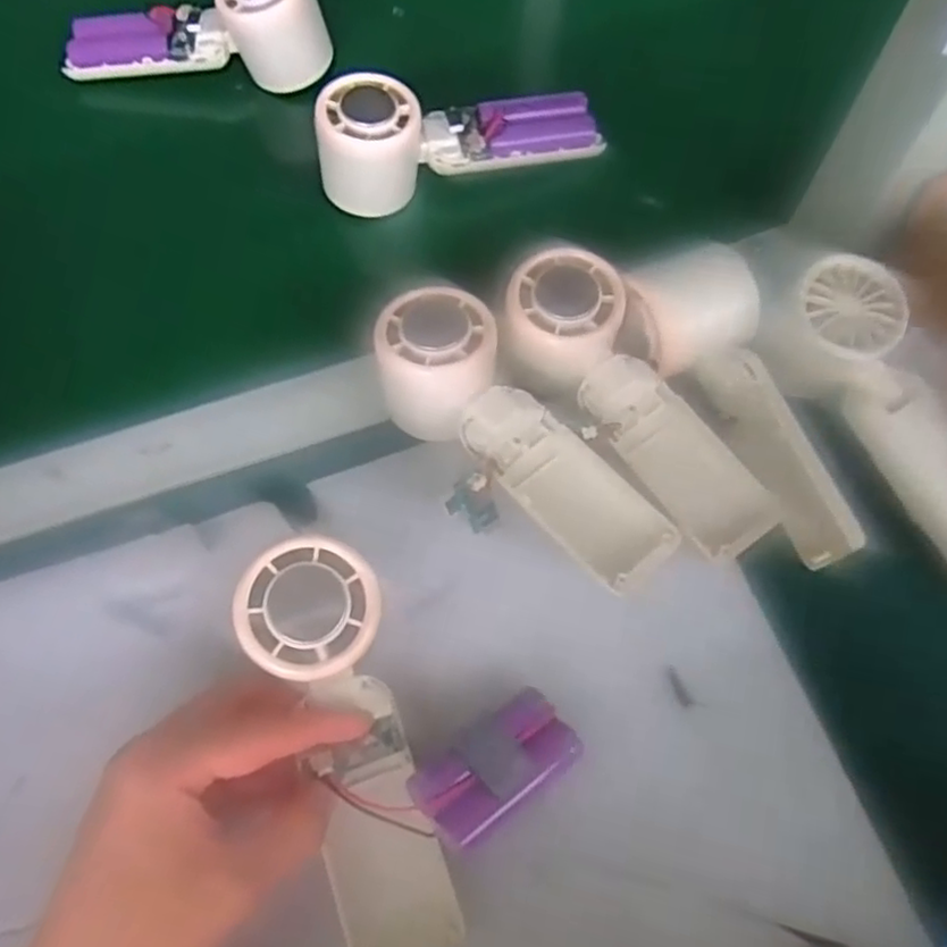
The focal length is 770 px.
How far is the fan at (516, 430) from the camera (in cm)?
35.5
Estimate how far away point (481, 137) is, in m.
0.405
